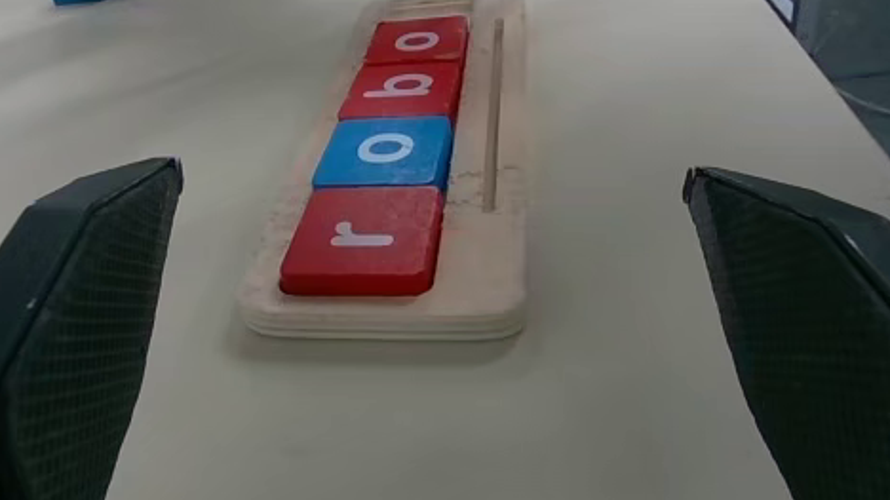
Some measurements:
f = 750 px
Which side of the photo, top or bottom, should a crop start from so that the blue block at (x=406, y=149) disappears before the red block at (x=364, y=242)? Format: JSON
=> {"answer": "top"}
If you read the image row by row starting at the top edge, which of the blue block at (x=406, y=149) or the red block at (x=364, y=242) comes up first? Format: JSON
=> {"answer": "the blue block"}
